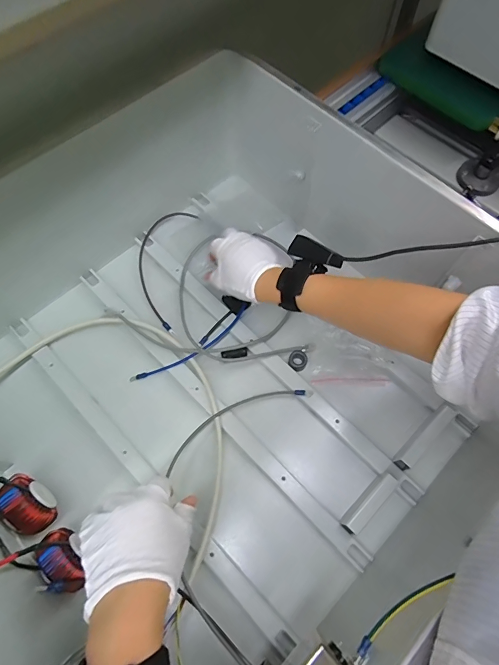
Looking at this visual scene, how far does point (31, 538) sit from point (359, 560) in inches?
15.47

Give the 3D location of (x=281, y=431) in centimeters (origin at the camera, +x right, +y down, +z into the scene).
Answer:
(4.7, 14.4, 55.2)

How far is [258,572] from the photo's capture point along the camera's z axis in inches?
18.80

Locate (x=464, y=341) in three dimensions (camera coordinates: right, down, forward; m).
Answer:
(0.195, 0.009, 0.343)

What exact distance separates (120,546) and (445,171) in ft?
3.852

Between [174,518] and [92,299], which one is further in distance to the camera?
[92,299]

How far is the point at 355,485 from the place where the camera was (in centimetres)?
52.1

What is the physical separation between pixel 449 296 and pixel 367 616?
1.269ft

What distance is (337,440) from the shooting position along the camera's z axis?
54.8cm

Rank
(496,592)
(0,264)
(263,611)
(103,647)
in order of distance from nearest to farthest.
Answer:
(496,592)
(103,647)
(263,611)
(0,264)

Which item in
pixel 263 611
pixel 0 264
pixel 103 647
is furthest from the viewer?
pixel 0 264

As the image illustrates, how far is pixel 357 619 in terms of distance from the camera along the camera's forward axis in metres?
0.441

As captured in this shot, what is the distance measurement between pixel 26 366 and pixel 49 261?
174 millimetres

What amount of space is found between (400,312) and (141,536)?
0.325 m

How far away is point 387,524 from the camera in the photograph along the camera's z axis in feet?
1.624

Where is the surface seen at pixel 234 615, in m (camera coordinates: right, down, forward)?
(-0.018, 0.342, 0.452)

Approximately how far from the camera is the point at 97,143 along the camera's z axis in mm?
635

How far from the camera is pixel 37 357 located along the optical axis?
1.952 feet

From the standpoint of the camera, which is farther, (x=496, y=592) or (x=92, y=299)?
(x=92, y=299)

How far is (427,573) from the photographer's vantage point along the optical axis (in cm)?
46.2

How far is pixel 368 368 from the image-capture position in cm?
59.0

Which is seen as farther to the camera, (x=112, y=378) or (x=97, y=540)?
(x=112, y=378)

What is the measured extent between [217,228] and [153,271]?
0.135 m
